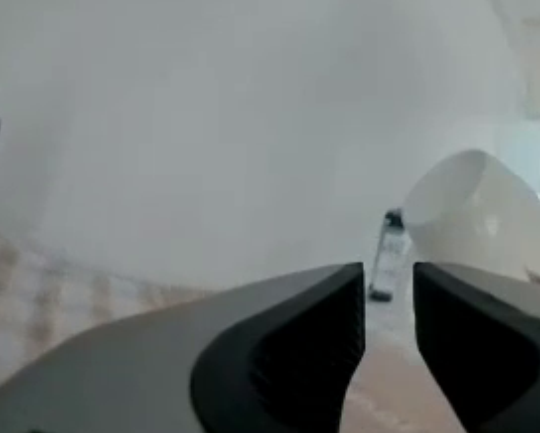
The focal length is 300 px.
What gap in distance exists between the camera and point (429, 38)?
84.0 cm

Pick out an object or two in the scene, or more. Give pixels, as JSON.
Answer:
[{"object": "cup", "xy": [483, 217]}]

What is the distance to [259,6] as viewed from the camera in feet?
1.772

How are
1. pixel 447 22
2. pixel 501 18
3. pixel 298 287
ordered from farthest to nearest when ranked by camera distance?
pixel 501 18 → pixel 447 22 → pixel 298 287

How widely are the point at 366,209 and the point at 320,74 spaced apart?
393 mm

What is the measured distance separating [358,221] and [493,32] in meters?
1.460

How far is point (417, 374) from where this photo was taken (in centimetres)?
42.2

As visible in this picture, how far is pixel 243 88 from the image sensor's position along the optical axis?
1.906ft

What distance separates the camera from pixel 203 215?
610 millimetres

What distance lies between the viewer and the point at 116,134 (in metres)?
0.504

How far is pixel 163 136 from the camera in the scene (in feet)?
1.772

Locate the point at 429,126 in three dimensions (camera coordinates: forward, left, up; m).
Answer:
(0.919, -0.551, 0.300)

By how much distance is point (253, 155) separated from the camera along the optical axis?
62.7 centimetres

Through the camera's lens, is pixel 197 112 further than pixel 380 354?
Yes

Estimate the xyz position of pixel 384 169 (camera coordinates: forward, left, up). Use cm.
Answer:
(83.3, -32.5, 12.6)

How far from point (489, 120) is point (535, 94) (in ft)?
4.256

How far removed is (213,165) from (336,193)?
31.8 centimetres

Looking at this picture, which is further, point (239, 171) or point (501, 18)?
point (501, 18)
